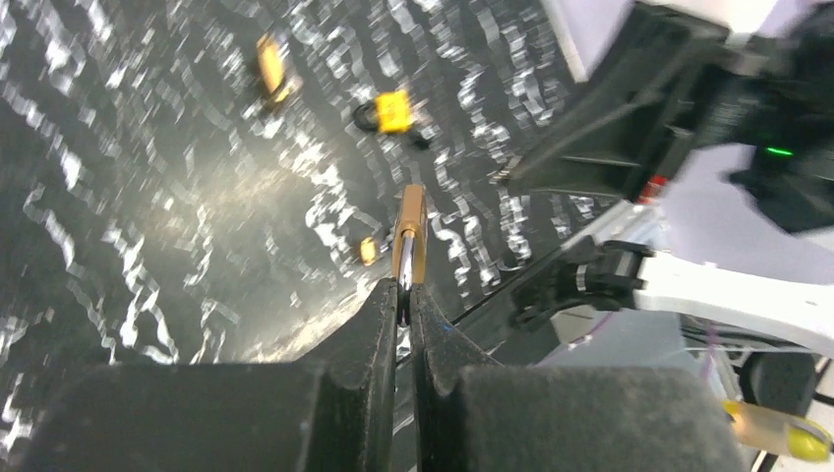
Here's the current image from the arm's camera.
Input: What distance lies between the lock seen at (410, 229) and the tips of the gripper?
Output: 0.022 m
